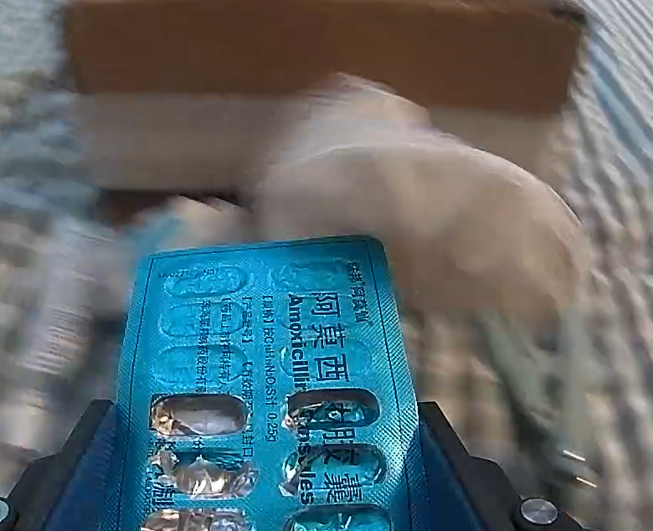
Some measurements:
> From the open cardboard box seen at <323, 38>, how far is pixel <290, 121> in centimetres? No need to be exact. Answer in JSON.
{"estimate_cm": 4}
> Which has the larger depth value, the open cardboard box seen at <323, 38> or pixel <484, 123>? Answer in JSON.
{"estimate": "pixel <484, 123>"}
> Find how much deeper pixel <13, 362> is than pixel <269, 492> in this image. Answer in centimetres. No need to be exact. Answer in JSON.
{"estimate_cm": 8}
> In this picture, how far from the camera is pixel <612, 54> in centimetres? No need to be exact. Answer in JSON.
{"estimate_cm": 38}
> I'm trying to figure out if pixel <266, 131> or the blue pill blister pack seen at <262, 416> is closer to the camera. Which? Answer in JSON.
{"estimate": "blue pill blister pack seen at <262, 416>"}
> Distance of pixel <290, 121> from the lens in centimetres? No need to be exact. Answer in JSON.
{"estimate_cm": 19}
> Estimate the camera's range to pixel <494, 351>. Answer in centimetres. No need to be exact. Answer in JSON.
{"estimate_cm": 19}
